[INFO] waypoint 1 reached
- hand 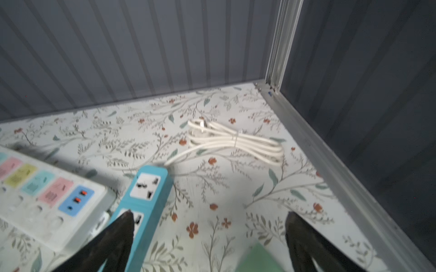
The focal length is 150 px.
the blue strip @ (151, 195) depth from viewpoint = 21 cm
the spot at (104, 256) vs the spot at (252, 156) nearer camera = the spot at (104, 256)
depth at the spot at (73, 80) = 40 cm
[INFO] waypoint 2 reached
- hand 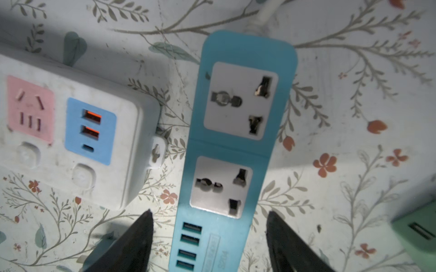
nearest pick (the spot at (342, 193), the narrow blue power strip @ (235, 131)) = the narrow blue power strip @ (235, 131)
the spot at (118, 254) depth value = 6 cm
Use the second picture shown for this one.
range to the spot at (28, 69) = 9 cm
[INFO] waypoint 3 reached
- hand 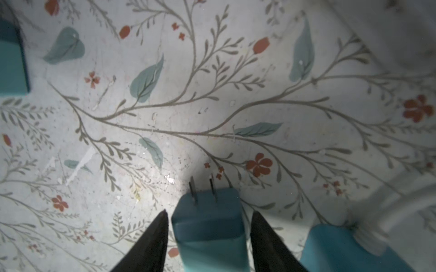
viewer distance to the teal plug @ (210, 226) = 8 cm
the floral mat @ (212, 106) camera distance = 10 cm
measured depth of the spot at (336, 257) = 8 cm
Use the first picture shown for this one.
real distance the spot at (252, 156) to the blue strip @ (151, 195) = 17 cm
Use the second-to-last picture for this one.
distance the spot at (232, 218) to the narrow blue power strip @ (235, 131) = 5 cm
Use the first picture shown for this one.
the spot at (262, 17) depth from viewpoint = 38 cm
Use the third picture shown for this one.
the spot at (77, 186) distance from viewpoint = 12 cm
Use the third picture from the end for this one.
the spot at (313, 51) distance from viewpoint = 33 cm
